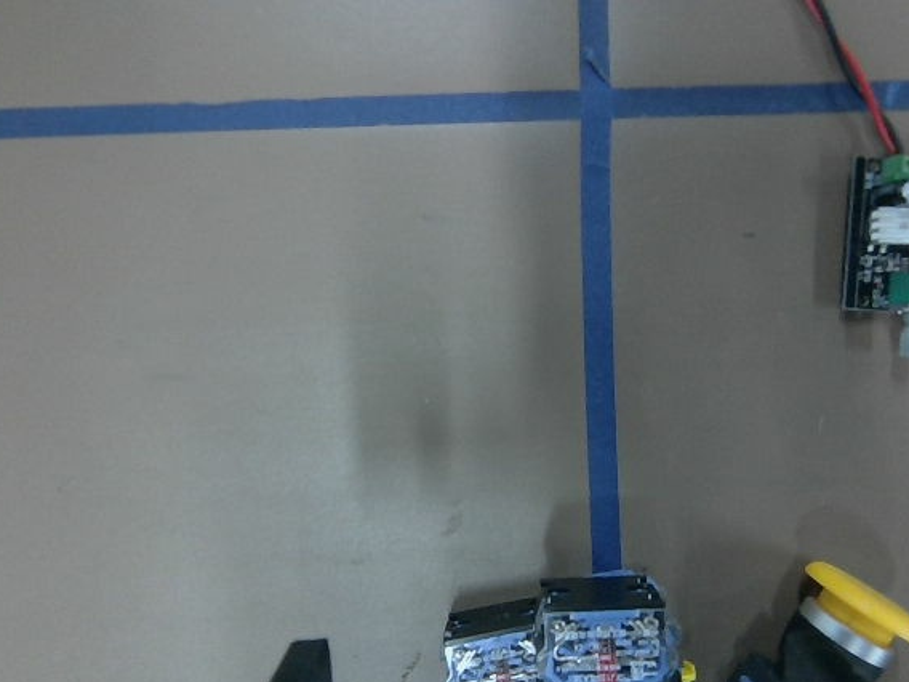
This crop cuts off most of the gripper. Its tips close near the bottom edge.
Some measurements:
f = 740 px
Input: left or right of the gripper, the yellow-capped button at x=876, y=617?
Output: Right.
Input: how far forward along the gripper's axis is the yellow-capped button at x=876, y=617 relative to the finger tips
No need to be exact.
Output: 6 cm.
